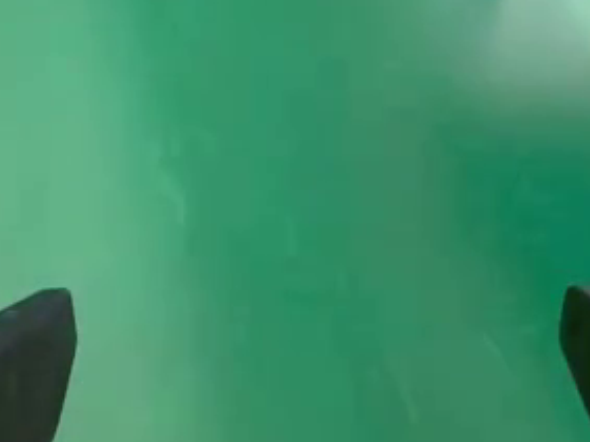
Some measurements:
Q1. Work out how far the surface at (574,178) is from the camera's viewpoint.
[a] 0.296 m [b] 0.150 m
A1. [a] 0.296 m

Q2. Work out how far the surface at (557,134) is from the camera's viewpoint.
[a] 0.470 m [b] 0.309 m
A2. [b] 0.309 m

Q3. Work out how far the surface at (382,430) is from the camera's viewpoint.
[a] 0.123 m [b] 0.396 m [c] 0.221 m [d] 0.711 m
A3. [c] 0.221 m

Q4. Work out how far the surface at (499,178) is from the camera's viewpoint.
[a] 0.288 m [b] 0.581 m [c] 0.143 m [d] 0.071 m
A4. [a] 0.288 m

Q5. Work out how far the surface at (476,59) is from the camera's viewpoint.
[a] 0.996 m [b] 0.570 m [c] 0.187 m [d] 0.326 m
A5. [d] 0.326 m

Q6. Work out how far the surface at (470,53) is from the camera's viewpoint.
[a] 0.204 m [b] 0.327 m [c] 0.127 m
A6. [b] 0.327 m

